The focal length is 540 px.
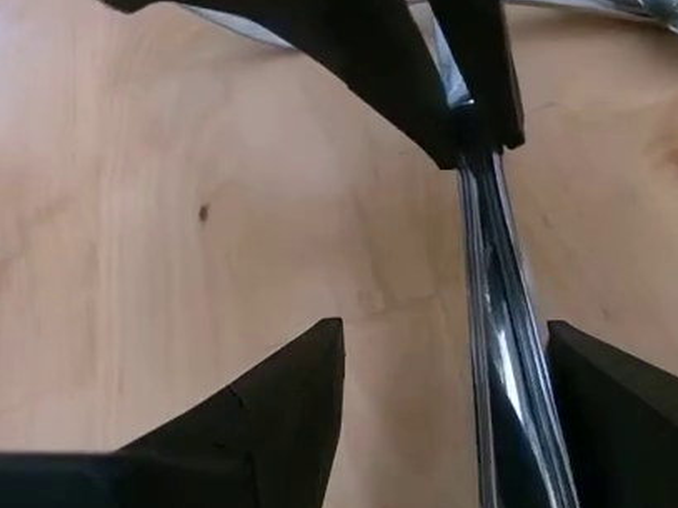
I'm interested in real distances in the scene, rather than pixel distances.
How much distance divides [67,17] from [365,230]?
0.16 meters

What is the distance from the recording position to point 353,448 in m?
0.12

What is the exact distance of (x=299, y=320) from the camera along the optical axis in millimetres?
137

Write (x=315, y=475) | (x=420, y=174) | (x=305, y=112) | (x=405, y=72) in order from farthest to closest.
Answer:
(x=305, y=112) → (x=420, y=174) → (x=405, y=72) → (x=315, y=475)

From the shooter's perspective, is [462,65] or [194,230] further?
[194,230]

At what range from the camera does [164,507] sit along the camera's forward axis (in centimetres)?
4.1

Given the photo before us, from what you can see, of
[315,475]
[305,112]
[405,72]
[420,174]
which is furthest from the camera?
[305,112]

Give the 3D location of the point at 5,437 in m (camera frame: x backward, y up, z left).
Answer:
(-0.151, -0.048, 0.086)

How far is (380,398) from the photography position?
0.12m

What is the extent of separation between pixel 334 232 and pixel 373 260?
0.048 feet

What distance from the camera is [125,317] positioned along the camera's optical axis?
154mm

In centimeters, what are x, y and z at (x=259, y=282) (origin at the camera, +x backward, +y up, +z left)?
(-14.5, -0.7, 2.0)

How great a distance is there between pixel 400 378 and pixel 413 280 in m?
0.02

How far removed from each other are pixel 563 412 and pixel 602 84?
3.58 inches

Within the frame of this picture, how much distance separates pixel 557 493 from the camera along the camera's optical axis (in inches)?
3.51

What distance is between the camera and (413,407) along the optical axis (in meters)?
0.12

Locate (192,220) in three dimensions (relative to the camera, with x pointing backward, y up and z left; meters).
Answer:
(-0.161, 0.010, 0.041)

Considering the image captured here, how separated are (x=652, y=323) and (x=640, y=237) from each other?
21mm

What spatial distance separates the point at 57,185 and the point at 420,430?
0.463 ft

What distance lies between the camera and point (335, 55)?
101 millimetres

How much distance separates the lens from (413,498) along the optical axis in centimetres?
11.2

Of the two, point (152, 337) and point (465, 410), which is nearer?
point (465, 410)

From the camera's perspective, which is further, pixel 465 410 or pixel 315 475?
pixel 465 410
